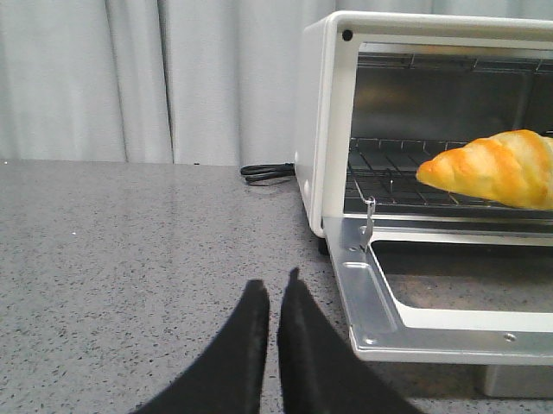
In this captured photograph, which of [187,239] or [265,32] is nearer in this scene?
[187,239]

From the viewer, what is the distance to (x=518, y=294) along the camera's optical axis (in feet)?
1.10

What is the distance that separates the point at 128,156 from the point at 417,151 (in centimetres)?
44.0

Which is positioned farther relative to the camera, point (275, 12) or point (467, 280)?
point (275, 12)

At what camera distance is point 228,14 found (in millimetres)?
620

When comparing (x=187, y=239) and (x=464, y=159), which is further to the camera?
(x=187, y=239)

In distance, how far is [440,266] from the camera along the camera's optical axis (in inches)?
14.69

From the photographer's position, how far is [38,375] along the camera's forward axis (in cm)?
24.0

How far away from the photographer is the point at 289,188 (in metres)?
0.58

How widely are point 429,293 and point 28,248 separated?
34.8cm

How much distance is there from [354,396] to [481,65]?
42.8 centimetres

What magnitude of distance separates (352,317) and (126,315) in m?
0.16

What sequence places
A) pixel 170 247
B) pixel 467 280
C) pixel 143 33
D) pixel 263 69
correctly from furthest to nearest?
1. pixel 263 69
2. pixel 143 33
3. pixel 170 247
4. pixel 467 280

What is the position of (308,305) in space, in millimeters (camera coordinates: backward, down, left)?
(-91, 25, -7)

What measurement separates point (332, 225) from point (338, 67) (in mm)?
125

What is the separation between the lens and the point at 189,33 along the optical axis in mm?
618

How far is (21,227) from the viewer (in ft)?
1.41

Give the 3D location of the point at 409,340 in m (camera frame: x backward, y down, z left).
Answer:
(-0.219, 0.078, -0.068)

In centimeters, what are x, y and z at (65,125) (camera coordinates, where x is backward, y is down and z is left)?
(-66.1, -9.7, 32.8)

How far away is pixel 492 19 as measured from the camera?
30.6cm

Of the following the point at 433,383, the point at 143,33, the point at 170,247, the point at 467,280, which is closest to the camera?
the point at 433,383

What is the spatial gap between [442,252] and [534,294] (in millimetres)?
81

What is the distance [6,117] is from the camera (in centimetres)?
65.9
